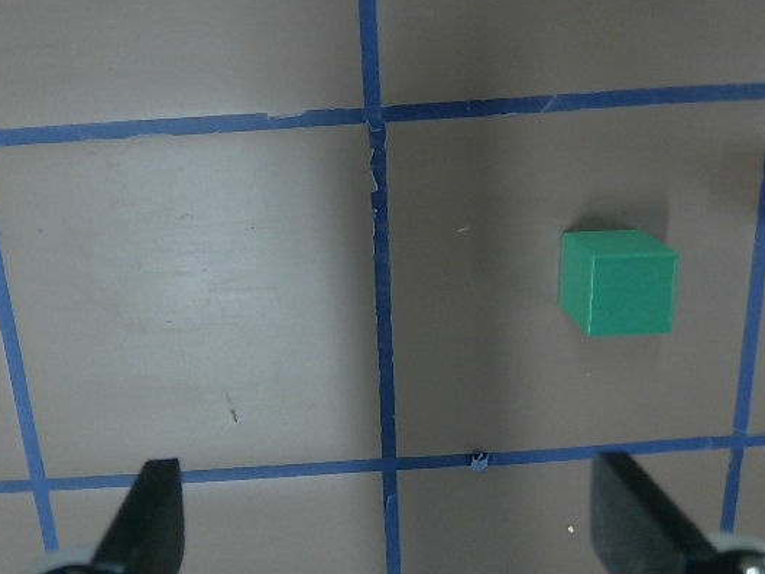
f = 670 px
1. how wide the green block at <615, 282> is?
Roughly 65 mm
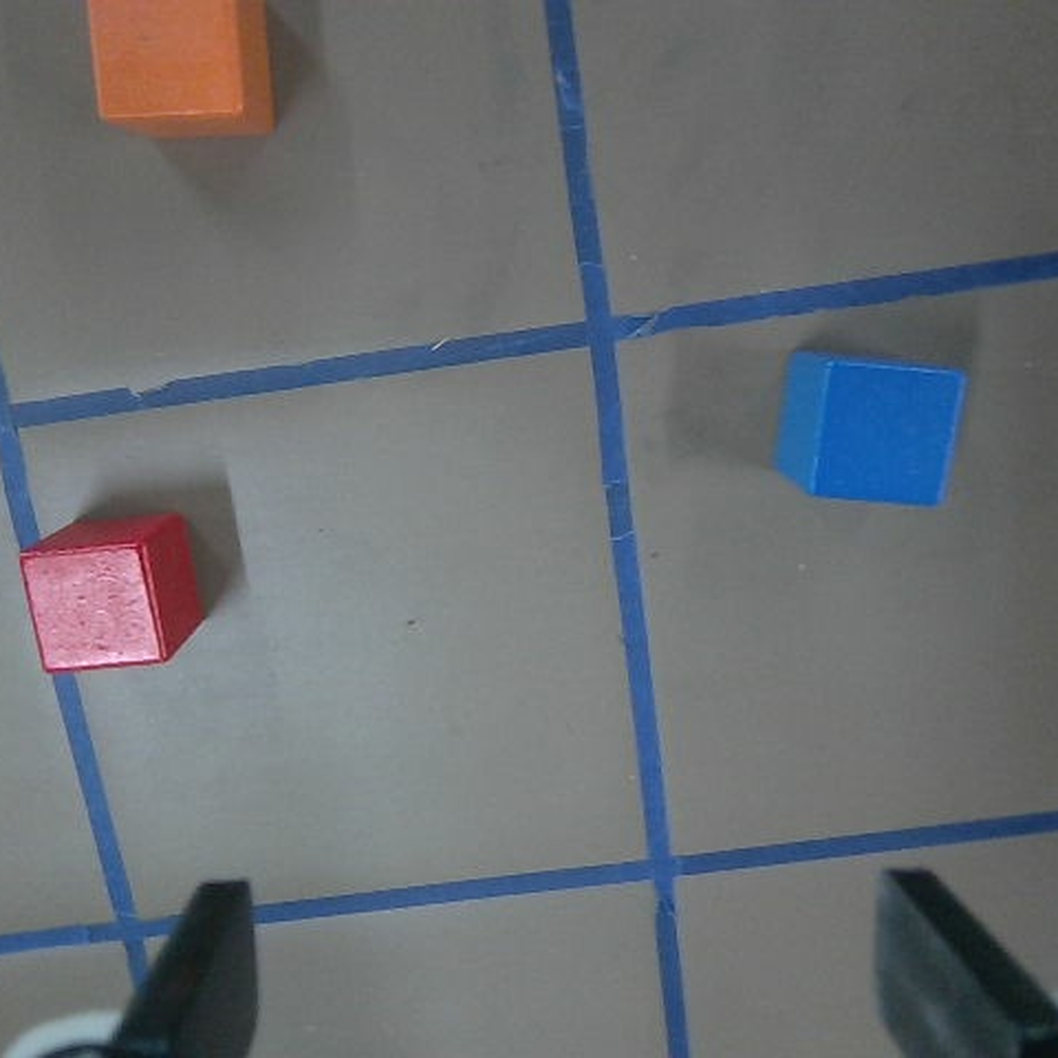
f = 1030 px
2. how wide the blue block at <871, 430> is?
Roughly 66 mm
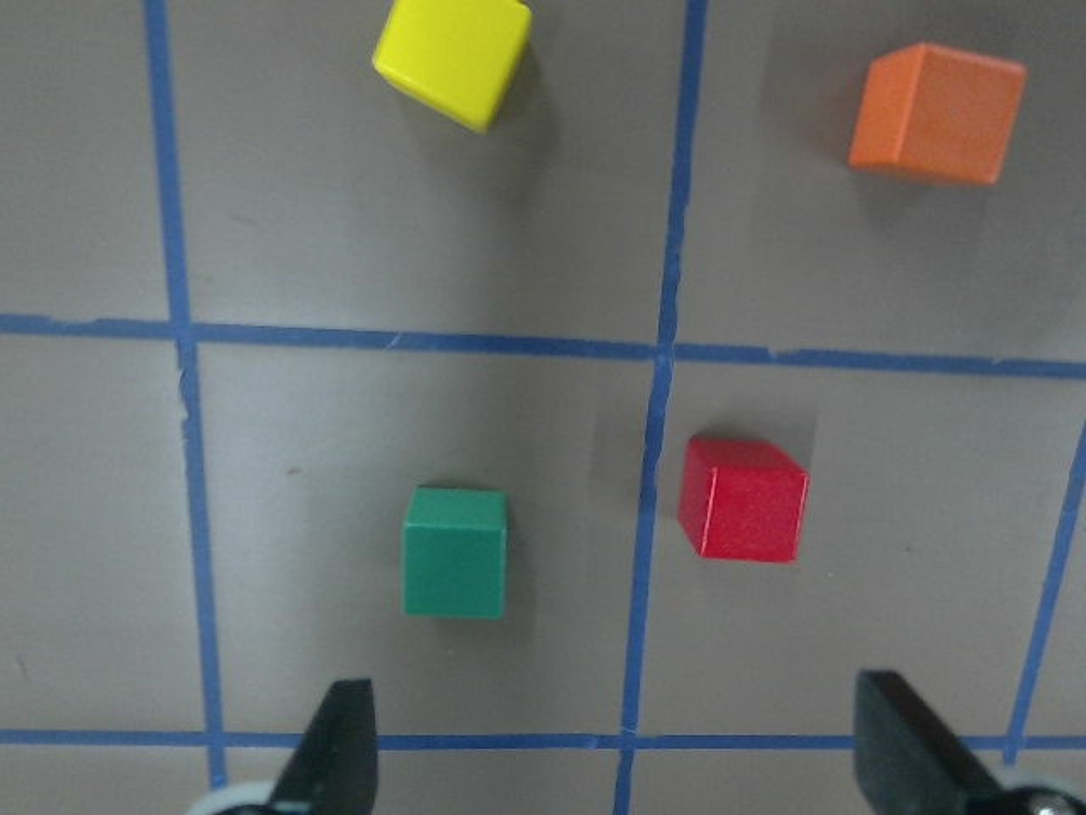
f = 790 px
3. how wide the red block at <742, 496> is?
Roughly 69 mm
